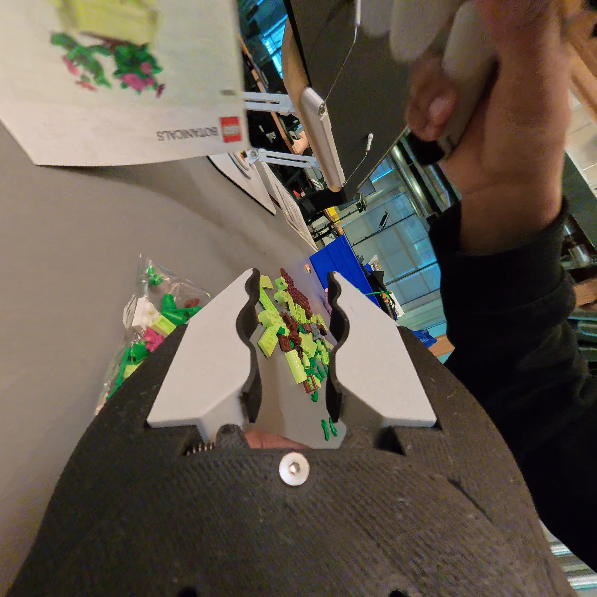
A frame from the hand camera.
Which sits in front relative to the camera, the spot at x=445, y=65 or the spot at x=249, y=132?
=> the spot at x=445, y=65
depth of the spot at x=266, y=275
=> about 309 mm
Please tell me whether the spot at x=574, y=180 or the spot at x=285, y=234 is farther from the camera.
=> the spot at x=574, y=180
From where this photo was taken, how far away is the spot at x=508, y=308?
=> about 190 mm
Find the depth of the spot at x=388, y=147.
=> about 539 mm
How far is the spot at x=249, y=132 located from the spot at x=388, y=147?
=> about 2512 mm
